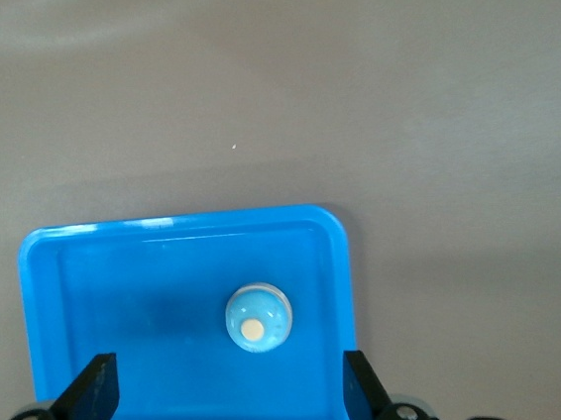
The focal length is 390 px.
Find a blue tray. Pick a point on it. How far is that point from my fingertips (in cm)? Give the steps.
Where the fingertips would meet: at (229, 359), depth: about 16.4 cm
Blue tray: at (139, 289), depth: about 40.3 cm
Ahead = object depth - fingertip depth = 40.3 - 16.4 = 23.9 cm
Right of the fingertips: about -11.1 cm
Down from the fingertips: about 1.4 cm
Distance = sqrt(ahead^2 + right^2 + down^2) = sqrt(23.9^2 + (-11.1)^2 + 1.4^2) = 26.4 cm
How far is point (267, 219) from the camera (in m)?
0.344
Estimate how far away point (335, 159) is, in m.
0.362
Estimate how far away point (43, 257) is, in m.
0.398
